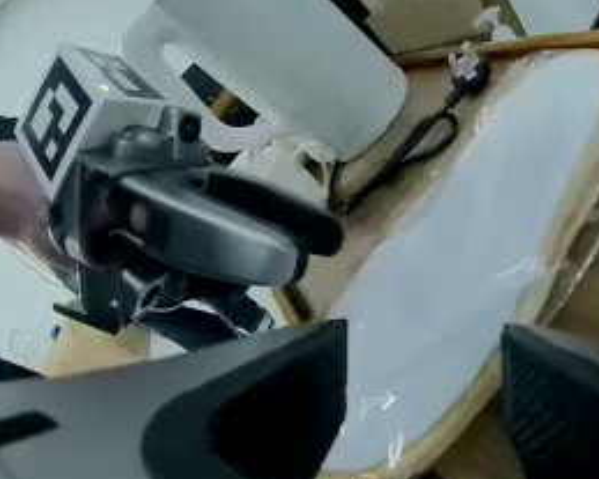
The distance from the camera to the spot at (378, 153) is 34cm.
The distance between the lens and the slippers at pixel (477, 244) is 15cm.
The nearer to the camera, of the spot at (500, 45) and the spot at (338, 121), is the spot at (500, 45).
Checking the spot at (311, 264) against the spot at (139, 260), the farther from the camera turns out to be the spot at (311, 264).
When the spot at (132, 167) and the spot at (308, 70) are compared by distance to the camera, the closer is the spot at (132, 167).
